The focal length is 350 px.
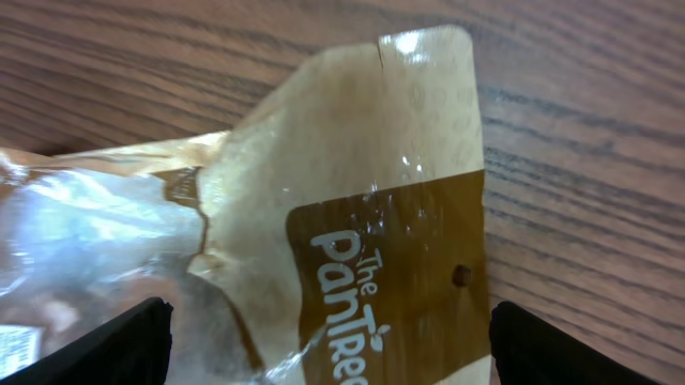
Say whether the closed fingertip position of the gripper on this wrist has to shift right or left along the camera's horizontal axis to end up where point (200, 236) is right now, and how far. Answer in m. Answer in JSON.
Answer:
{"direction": "left", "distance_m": 0.050}

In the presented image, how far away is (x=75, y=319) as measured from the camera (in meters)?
0.136

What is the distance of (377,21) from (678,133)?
0.111 metres

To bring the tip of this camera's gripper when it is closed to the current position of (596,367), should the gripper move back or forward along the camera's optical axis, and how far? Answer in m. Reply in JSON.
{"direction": "back", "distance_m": 0.034}

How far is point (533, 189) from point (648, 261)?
0.159 feet

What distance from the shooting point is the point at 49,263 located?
0.135 meters

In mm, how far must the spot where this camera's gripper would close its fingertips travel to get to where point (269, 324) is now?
36

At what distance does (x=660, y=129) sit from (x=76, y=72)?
22.3 cm

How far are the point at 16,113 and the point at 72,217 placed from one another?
6.0 centimetres

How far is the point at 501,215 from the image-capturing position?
129mm

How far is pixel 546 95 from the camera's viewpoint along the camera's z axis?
122mm

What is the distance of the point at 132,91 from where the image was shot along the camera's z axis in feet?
0.462

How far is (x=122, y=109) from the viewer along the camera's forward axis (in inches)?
5.61

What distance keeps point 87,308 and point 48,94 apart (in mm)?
91

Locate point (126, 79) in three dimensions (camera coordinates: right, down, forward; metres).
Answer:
(-0.087, -0.045, 0.141)

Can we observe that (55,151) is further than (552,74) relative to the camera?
Yes

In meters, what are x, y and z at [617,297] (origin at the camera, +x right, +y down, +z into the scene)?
(0.103, 0.040, 0.128)

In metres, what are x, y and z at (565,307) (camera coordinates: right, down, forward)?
(0.086, 0.044, 0.131)

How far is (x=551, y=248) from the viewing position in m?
0.128

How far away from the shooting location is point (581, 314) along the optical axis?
5.13 inches

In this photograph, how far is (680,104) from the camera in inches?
4.61

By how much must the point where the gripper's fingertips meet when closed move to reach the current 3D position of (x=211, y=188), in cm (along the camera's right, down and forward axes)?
(-4.5, -3.6, 2.8)

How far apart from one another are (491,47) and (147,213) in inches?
5.46
